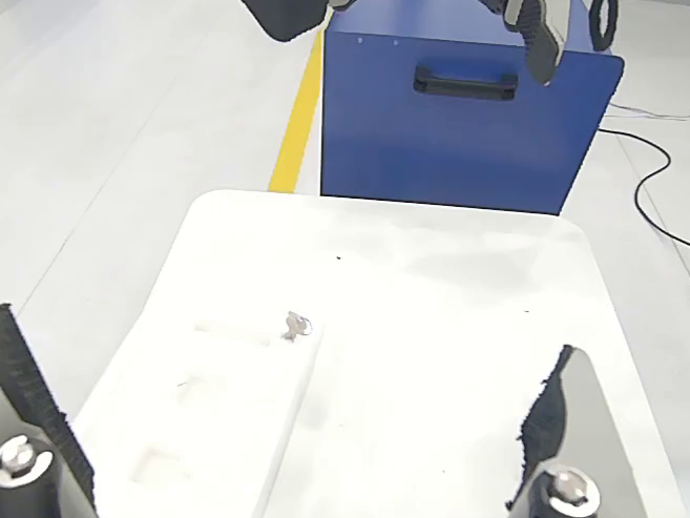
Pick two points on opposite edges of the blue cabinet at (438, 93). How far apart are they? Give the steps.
Physical size: about 40.8 cm
Edges: (323, 86), (609, 104)
Size in the image = sqrt((609 - 323)^2 + (104 - 86)^2) = 287 px
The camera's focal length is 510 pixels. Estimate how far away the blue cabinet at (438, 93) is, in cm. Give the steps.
Depth = focal length * physical size / size in the image = 510 * 40.8 / 287 = 72.5 cm
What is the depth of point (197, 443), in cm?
47.8
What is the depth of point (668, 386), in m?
1.282
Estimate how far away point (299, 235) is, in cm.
73.6
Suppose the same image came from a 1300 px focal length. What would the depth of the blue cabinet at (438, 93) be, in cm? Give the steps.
Depth = focal length * physical size / size in the image = 1300 * 40.8 / 287 = 184.8 cm
